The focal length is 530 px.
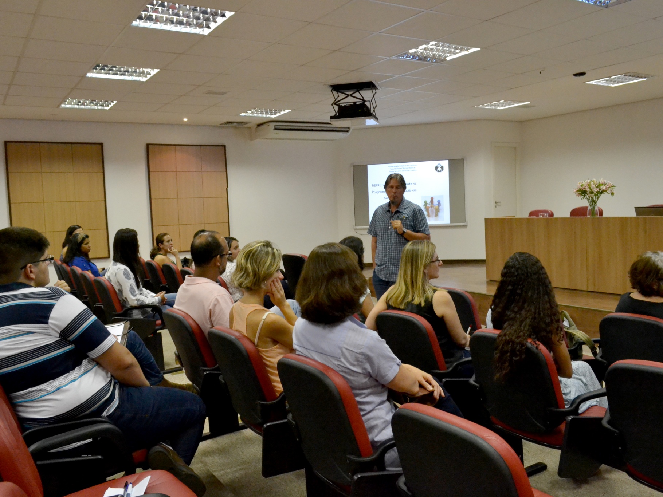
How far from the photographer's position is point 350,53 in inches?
214

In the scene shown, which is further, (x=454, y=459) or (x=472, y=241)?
(x=472, y=241)

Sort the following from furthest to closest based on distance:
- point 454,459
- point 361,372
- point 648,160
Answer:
point 648,160 > point 361,372 > point 454,459

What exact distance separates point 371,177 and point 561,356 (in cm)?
923

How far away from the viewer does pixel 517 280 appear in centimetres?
227

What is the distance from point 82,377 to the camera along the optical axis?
1.90 m

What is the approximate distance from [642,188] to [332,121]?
5.80 m

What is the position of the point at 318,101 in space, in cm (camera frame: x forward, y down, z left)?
(794, -221, 19)

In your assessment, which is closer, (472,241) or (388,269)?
(388,269)

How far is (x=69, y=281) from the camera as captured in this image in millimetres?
5888

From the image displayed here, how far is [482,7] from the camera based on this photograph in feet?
14.1

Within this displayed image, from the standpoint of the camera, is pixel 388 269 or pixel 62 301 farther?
pixel 388 269

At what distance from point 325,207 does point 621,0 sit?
7677 millimetres

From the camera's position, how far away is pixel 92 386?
190 centimetres

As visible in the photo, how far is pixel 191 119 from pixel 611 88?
674cm

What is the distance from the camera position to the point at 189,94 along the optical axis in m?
7.16

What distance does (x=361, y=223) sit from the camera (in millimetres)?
11397

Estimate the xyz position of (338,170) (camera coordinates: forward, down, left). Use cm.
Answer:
(1149, -168, -15)

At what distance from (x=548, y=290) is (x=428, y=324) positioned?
576 mm

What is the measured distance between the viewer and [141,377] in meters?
2.06

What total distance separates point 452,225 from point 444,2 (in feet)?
23.6

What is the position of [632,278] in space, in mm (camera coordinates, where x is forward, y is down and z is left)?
(2819, 160, -1594)

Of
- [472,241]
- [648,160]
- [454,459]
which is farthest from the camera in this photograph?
[472,241]
